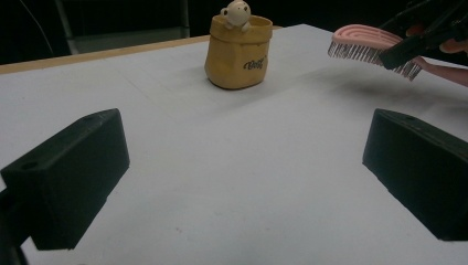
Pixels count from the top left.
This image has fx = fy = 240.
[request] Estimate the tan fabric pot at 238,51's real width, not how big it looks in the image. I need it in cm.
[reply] 7.4 centimetres
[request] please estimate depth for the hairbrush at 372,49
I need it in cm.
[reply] 29.4 centimetres
